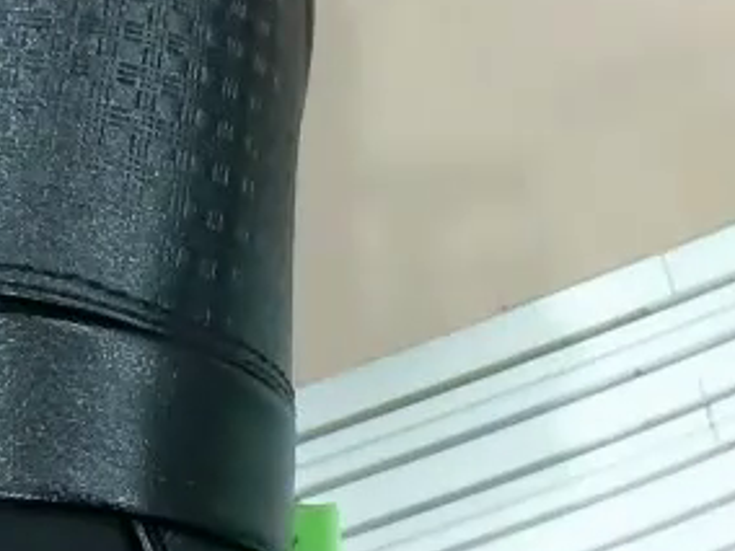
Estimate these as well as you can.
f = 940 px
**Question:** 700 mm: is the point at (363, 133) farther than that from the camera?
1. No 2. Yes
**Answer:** 1

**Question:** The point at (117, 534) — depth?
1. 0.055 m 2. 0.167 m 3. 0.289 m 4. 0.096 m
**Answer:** 4

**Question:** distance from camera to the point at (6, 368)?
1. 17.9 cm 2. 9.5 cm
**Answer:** 2

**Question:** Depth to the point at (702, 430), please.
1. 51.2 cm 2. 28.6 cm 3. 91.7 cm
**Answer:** 1

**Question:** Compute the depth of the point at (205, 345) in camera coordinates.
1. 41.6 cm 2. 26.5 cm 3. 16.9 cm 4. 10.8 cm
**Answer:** 4

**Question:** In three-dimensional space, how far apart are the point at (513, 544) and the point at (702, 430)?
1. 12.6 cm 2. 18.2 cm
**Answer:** 1

